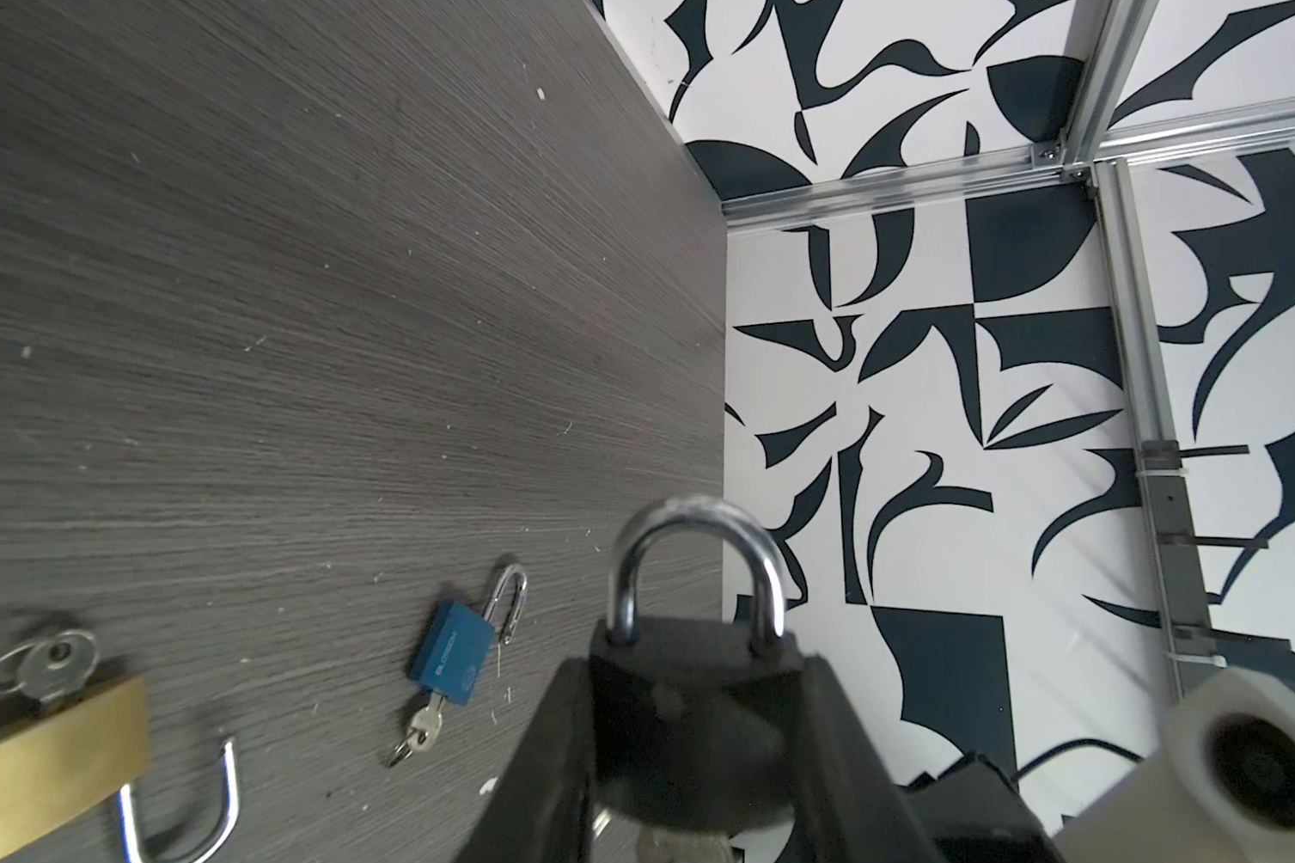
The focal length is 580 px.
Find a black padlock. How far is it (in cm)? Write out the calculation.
Location: (693, 682)
Edges: (681, 828), (710, 497)
Size in the image = √((710 − 681)² + (828 − 497)²) = 332 px
Physical size ≈ 4.7 cm
Distance = focal length × physical size / size in the image = 580 × 4.7 / 332 = 8.2 cm
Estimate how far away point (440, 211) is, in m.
0.301
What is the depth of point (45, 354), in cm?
16.0
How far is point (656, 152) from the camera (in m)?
0.569
